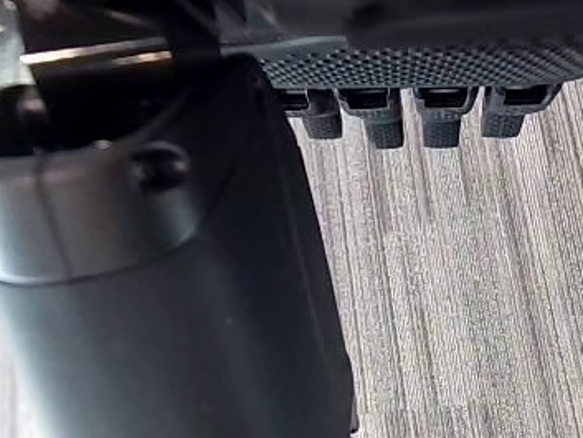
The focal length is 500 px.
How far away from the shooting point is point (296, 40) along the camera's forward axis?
0.062 m

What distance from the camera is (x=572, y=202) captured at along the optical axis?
1.824 feet

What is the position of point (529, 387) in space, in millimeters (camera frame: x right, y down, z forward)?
(285, 205, 562)

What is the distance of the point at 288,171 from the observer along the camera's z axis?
0.065m

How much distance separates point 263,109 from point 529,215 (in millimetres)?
603

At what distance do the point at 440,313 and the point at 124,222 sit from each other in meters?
0.635

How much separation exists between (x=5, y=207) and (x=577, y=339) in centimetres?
62.3

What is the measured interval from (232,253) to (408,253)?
63.9 centimetres

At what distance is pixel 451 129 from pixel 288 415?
0.319 ft

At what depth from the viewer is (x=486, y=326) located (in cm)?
60.0

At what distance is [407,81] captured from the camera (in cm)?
8.6

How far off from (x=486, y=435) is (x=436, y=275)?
20.6 cm

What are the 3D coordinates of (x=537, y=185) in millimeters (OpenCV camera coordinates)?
(309, -41, 582)

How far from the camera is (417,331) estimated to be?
0.651m

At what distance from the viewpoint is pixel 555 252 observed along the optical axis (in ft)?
1.842

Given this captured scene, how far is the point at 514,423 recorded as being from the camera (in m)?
0.568

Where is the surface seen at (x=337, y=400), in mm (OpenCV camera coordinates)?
(7, 27, 73)

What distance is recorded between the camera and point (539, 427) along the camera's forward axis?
0.551 meters
